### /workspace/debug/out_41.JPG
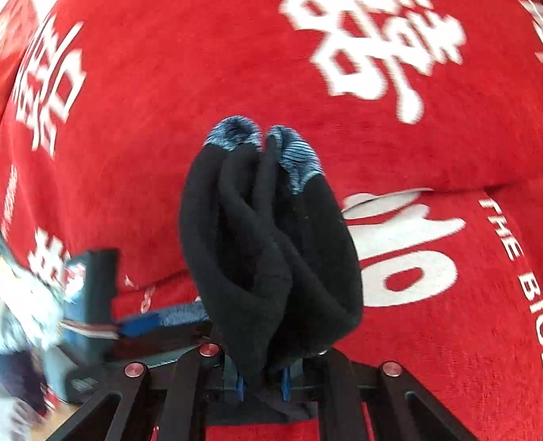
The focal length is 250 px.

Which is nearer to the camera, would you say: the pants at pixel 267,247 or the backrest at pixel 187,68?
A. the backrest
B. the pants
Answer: B
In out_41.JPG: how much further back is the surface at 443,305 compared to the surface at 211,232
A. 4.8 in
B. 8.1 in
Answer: A
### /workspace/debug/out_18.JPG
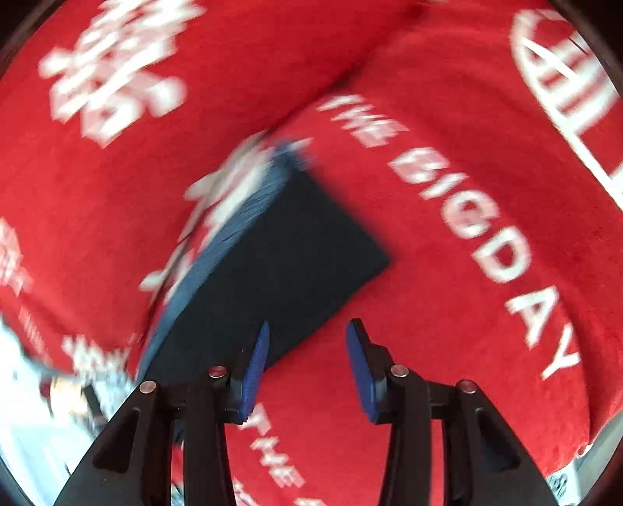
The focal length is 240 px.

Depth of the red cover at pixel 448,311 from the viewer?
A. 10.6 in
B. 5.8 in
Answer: B
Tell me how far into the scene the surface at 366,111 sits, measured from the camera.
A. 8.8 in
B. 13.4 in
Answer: A
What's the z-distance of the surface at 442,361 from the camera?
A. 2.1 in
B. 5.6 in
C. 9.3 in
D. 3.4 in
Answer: B
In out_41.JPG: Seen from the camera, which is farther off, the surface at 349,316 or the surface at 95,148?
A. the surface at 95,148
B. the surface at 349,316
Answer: A
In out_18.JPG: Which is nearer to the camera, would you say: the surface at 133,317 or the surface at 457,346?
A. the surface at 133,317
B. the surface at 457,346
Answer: B
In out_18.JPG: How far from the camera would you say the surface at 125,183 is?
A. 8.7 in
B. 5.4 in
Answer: A
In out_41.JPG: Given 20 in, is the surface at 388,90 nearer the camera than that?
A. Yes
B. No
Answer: A
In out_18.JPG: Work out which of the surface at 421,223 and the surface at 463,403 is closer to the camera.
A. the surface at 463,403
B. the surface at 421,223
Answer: A
